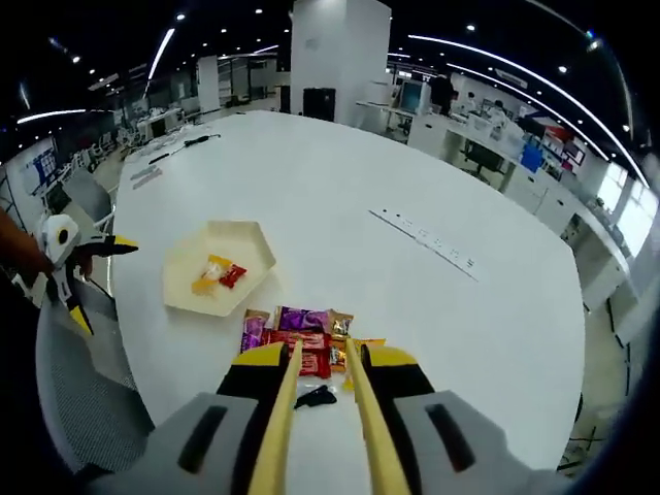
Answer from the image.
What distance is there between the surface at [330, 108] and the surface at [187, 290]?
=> 111.5 in
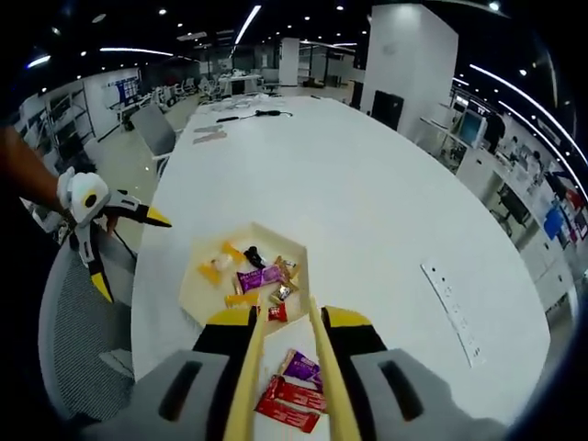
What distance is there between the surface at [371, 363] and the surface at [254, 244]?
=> 12.6 in
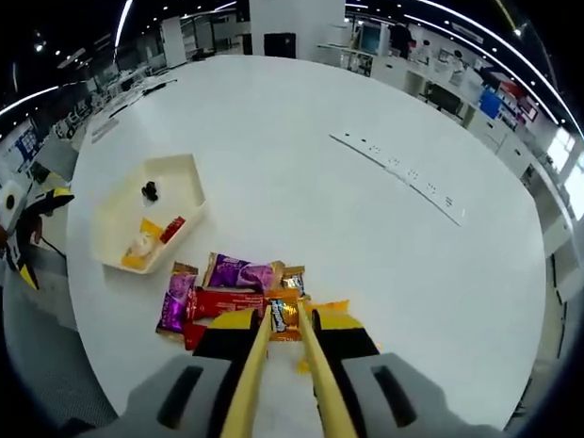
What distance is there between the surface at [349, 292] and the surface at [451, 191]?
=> 11.6 in
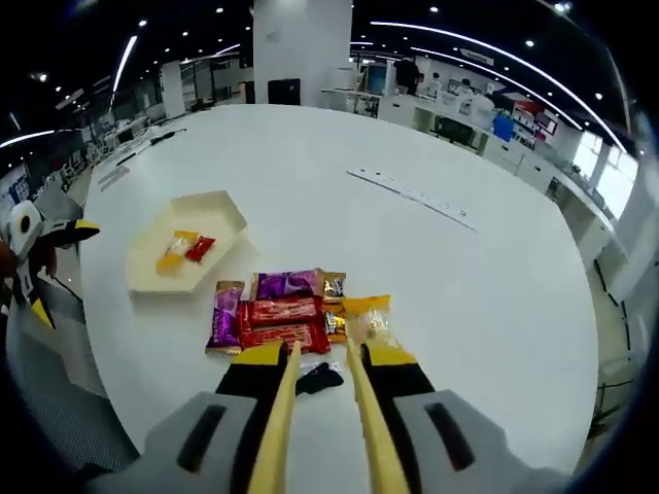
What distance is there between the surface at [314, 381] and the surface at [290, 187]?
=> 13.0 in
